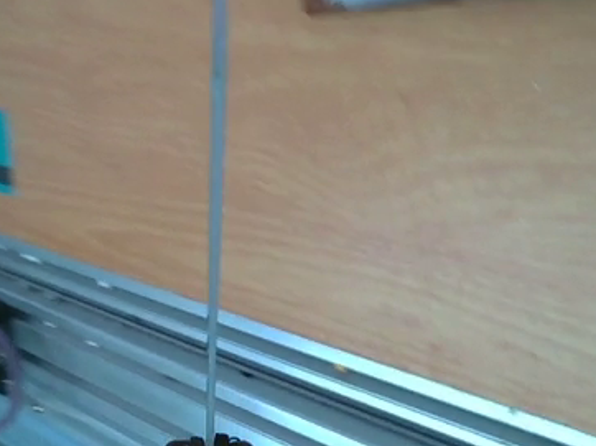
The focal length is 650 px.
the spot at (134, 183) depth (from camera) ... 33 centimetres
nearer to lens (the spot at (101, 196) / the spot at (437, 112)) ... the spot at (437, 112)
the spot at (119, 321) depth from viewpoint ... 37 centimetres
the spot at (25, 167) depth estimate ... 38 centimetres
